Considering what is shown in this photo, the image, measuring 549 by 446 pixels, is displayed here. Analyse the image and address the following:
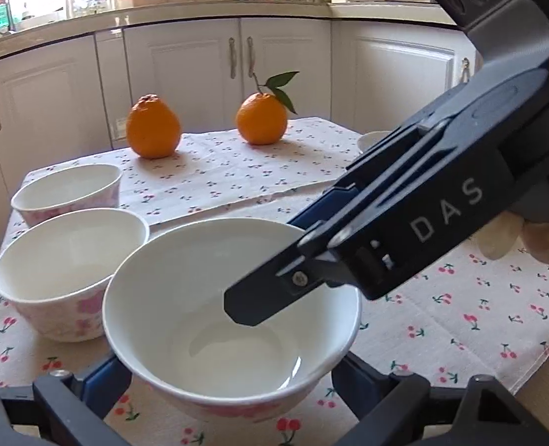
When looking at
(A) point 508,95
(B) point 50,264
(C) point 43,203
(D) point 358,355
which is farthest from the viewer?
(C) point 43,203

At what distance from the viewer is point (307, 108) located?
1374 mm

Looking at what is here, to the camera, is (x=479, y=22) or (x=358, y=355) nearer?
(x=479, y=22)

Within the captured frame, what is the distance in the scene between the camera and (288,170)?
47.3 centimetres

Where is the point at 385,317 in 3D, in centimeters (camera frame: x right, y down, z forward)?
(7.5, 6.1, 23.5)

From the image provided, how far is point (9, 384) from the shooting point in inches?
6.68

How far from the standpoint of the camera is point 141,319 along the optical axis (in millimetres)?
150

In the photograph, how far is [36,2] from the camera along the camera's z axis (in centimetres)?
111.2

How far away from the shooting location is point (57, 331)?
0.603 ft

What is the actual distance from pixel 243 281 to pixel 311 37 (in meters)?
1.331

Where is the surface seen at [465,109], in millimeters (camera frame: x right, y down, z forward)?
(65, -40, 110)

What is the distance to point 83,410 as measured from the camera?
68 millimetres

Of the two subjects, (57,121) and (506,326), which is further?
(57,121)

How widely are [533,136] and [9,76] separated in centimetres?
117.8

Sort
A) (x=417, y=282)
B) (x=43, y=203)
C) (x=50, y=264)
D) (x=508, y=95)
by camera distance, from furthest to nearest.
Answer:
(x=43, y=203) > (x=417, y=282) > (x=50, y=264) > (x=508, y=95)

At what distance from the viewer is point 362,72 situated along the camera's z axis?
3.973ft

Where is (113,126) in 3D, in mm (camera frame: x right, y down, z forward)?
(-495, -314, 1058)

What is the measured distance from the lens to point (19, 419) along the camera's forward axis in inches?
2.77

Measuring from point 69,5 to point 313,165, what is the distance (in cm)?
130.2

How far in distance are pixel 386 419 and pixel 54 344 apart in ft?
0.722

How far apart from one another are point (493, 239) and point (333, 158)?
0.395 metres

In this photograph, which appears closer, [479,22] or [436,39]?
[479,22]

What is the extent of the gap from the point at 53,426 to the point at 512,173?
126mm
